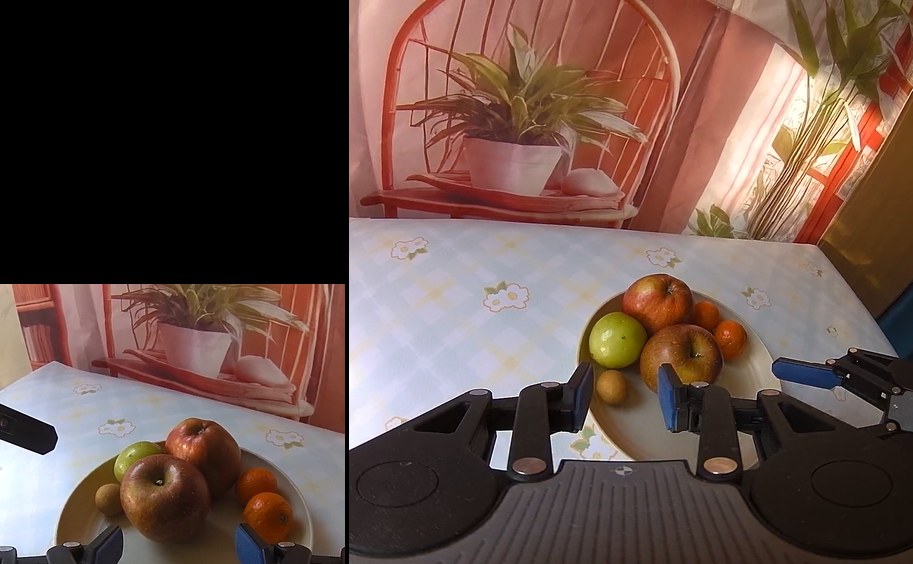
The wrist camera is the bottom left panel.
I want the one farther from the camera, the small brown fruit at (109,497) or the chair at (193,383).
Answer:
The chair
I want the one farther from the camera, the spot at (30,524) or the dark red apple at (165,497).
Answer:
The spot at (30,524)
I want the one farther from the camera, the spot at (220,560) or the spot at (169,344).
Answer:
The spot at (169,344)
